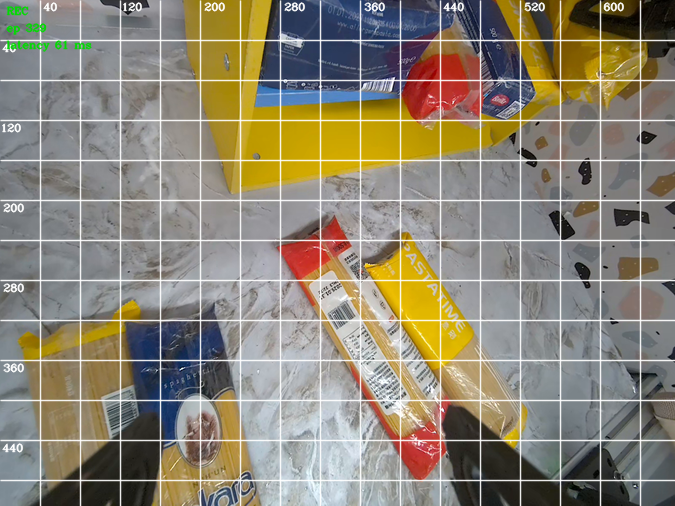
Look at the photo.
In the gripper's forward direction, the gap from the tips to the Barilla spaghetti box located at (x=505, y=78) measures 250 millimeters.
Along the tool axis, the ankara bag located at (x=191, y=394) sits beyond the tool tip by 120 millimeters.
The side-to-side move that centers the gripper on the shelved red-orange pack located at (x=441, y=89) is 123 millimeters right.
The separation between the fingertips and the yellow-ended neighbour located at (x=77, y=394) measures 236 millimeters.
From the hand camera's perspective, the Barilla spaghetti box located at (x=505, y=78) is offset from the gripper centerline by 116 millimeters up.
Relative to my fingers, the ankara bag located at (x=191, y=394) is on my left.
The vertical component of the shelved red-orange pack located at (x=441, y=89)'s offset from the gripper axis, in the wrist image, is 106 millimeters up.
